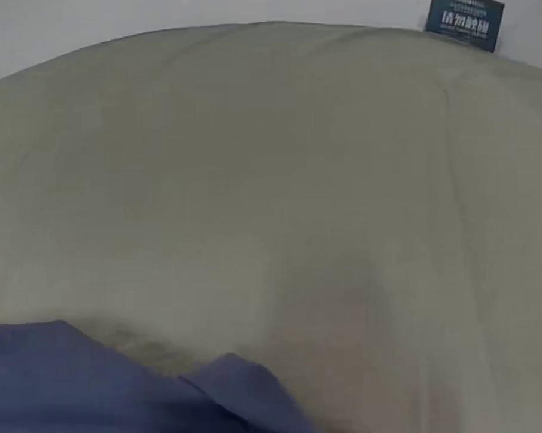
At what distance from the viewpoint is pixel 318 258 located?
0.488 ft

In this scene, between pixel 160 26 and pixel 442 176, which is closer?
pixel 442 176

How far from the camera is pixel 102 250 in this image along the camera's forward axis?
162mm

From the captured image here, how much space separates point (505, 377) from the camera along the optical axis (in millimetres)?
99

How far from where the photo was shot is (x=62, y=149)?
254mm

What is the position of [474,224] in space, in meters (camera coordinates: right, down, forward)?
(0.108, 0.001, 0.161)

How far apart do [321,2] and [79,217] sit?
2.237ft

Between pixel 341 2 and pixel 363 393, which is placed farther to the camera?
pixel 341 2

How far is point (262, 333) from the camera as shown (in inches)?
4.85

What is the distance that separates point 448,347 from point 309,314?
0.06 metres

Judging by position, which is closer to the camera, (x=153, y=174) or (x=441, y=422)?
(x=441, y=422)

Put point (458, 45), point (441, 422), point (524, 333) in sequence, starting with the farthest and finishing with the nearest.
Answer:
point (458, 45), point (524, 333), point (441, 422)

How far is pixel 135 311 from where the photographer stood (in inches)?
5.29

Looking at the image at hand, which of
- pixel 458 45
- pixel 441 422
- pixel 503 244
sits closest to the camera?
pixel 441 422

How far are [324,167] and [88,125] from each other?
223 millimetres

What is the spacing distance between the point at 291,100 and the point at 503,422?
0.883 ft

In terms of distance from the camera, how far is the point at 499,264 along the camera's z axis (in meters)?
0.14

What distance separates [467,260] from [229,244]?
0.11 m

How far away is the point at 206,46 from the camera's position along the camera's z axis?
47.3 centimetres

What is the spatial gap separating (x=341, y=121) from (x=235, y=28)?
46.2 centimetres

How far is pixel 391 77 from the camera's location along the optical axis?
13.27 inches

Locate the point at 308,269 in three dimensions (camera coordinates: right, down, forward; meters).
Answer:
(0.016, 0.023, 0.145)

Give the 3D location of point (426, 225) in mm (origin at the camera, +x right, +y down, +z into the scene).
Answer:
(79, 2, 162)
